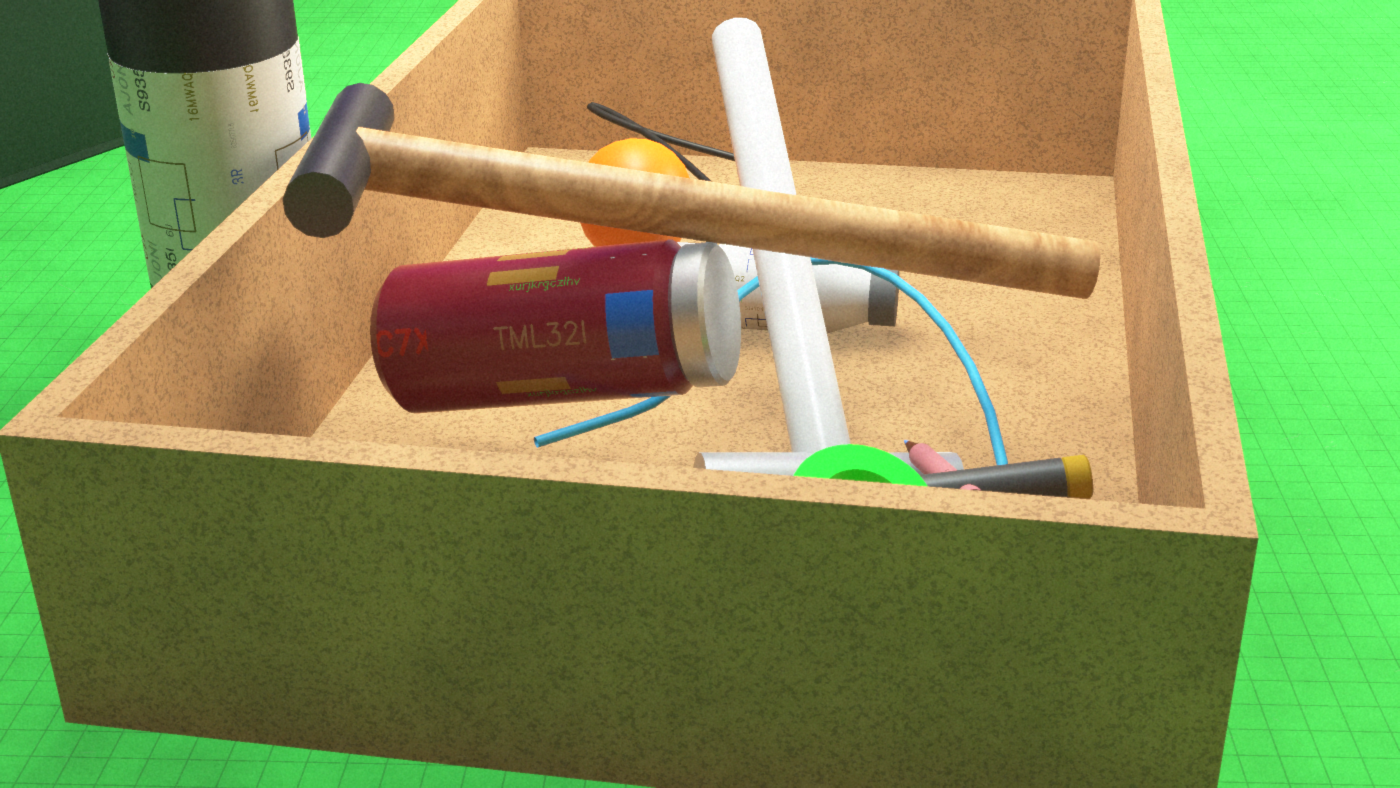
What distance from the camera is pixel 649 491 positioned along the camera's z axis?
536mm

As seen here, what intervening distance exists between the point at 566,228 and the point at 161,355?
390mm

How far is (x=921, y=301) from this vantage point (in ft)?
2.65

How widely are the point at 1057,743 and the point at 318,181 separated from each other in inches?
13.22

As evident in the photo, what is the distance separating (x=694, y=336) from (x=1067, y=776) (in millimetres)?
235

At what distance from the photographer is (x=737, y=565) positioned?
1.782 ft

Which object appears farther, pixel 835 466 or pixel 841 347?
pixel 841 347

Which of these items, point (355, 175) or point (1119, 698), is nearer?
point (1119, 698)

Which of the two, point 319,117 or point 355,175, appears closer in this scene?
point 355,175

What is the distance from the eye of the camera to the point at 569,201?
2.310ft

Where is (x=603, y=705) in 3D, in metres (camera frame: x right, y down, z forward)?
(-0.032, 0.104, 0.580)

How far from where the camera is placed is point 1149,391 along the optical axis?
0.73 m

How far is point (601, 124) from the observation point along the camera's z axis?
111.4 centimetres

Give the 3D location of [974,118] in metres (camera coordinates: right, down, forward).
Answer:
(0.169, -0.169, 1.068)

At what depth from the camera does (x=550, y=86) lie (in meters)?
1.11

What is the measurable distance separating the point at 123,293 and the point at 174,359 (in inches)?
12.30

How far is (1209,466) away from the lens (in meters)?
0.54
